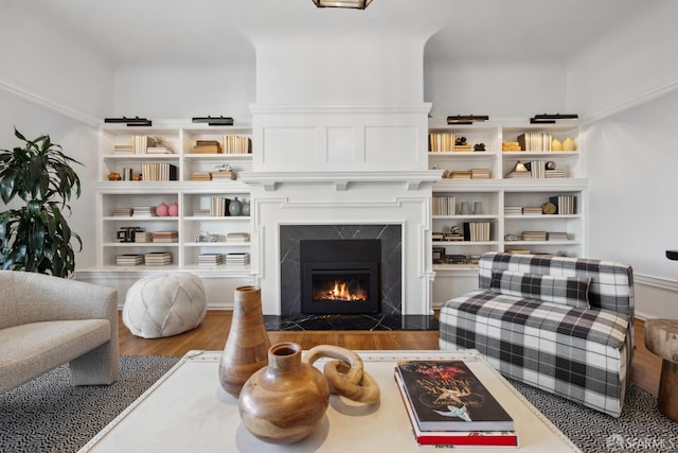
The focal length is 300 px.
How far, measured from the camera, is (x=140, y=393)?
5.64 feet

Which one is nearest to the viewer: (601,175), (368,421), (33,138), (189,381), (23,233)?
(368,421)

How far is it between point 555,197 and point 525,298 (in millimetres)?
2146

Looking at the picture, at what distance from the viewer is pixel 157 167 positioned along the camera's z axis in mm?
3525

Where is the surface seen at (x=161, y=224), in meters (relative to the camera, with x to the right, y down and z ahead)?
(-2.17, -0.03, 3.71)

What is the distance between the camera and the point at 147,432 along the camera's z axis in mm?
823

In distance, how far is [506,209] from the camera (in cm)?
357

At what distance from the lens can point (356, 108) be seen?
3.01 metres

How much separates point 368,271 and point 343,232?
0.46 metres

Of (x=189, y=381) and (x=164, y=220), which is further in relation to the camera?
(x=164, y=220)

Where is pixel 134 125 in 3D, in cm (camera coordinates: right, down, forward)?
(-233, -114, 344)

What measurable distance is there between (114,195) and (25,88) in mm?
1331

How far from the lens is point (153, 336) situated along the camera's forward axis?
8.43 ft

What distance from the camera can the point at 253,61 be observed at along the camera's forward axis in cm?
360

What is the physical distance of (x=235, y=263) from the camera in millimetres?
3494

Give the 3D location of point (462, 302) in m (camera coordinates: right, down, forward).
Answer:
(0.84, 0.52, 2.06)

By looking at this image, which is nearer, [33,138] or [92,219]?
[33,138]

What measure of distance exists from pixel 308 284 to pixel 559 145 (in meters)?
3.32

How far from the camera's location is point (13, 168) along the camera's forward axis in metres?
2.11

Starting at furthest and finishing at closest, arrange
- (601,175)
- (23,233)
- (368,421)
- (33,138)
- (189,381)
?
(601,175)
(33,138)
(23,233)
(189,381)
(368,421)

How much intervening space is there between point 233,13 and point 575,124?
3.82 meters

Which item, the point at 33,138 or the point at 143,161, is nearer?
the point at 33,138

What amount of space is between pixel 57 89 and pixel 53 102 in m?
0.17
